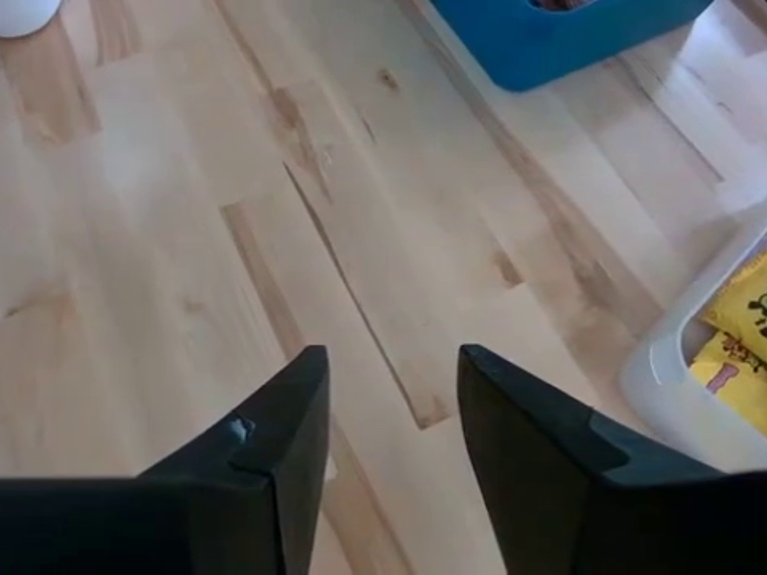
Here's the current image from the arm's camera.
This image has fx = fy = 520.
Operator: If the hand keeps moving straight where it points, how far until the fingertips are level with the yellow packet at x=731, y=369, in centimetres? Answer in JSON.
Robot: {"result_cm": 12.3}
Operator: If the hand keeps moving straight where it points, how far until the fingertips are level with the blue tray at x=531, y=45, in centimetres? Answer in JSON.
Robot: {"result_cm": 21.7}
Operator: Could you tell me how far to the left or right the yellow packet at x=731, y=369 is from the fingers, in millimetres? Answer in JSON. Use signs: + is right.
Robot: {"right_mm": 169}
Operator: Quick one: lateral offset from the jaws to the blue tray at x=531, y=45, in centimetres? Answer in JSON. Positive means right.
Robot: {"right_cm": 8.4}
